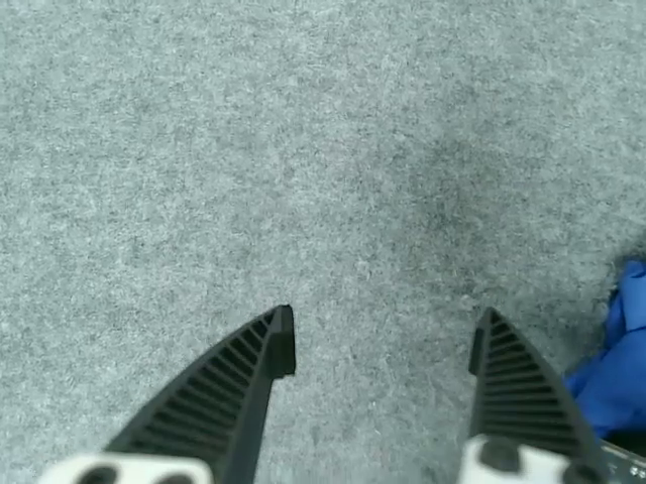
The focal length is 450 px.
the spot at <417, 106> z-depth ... 31.3 centimeters
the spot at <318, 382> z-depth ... 29.0 centimeters
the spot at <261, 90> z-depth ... 31.7 centimeters
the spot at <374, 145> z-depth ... 31.0 centimeters
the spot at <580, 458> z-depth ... 7.6 centimeters
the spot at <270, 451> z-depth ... 28.6 centimeters
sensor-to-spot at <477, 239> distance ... 30.0 centimeters
